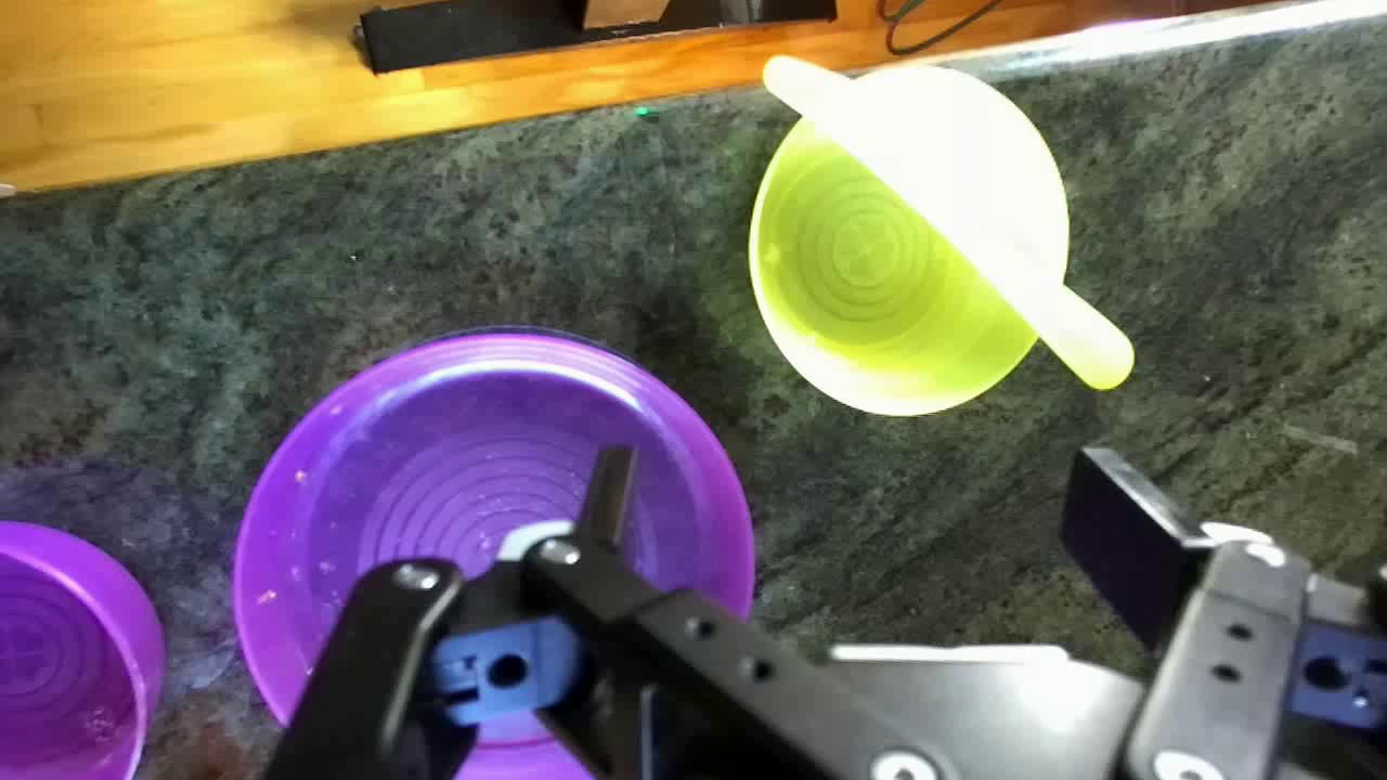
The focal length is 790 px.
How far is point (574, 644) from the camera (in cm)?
10.6
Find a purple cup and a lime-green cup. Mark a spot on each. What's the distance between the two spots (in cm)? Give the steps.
Purple cup: at (440, 456), depth ≈ 29.8 cm
Lime-green cup: at (897, 332), depth ≈ 32.7 cm
Difference in the image plane ≈ 18.5 cm
Depth difference = 32.7 - 29.8 = 2.9 cm
Straight-line distance = √(difference in the image plane² + depth difference²) = √(18.5² + 2.9²) = 18.7 cm
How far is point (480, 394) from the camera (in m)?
0.29
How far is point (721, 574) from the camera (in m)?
0.32
